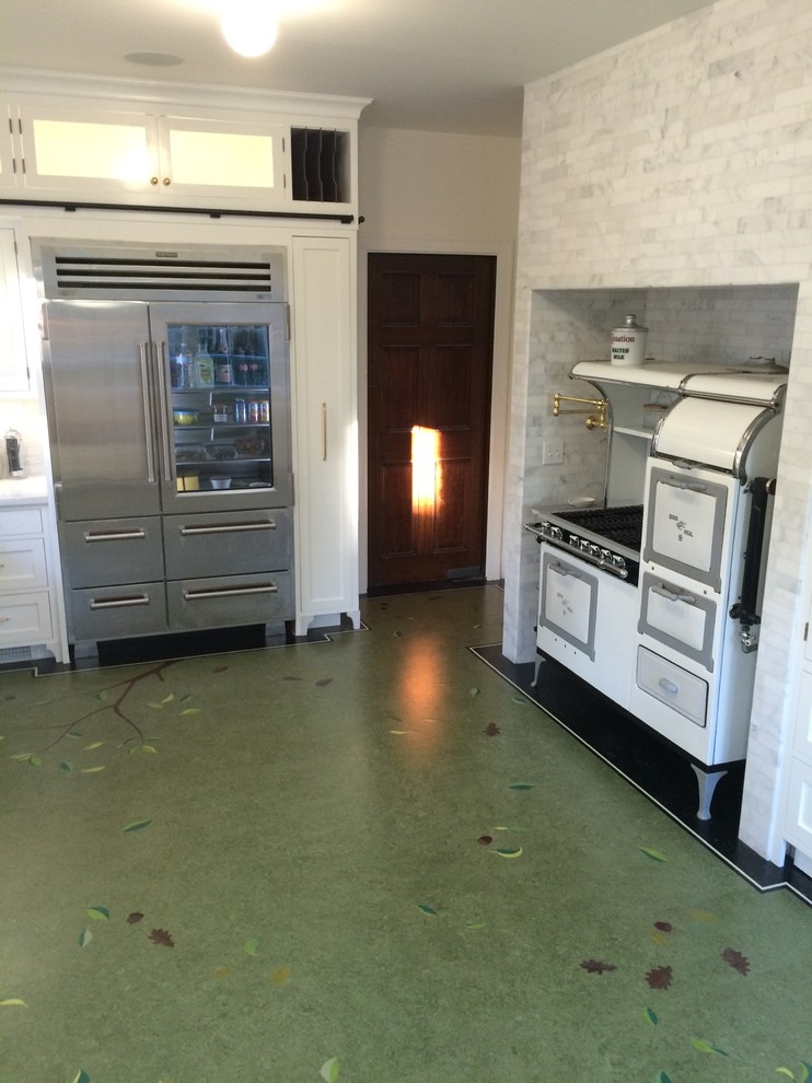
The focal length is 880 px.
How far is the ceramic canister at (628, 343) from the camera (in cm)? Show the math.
Edges: (628, 314), (628, 366)
Real size ≈ 22.3 cm
Size in the image = 366 − 314 = 52 px
Depth = focal length × real size ÷ size in the image = 880 × 22.3 ÷ 52 = 377.4 cm
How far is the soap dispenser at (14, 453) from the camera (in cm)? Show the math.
Edges: (12, 429), (14, 477)
Real size ≈ 24.9 cm
Size in the image = √((14 − 12)² + (477 − 429)²) = 48 px
Depth = focal length × real size ÷ size in the image = 880 × 24.9 ÷ 48 = 456.5 cm
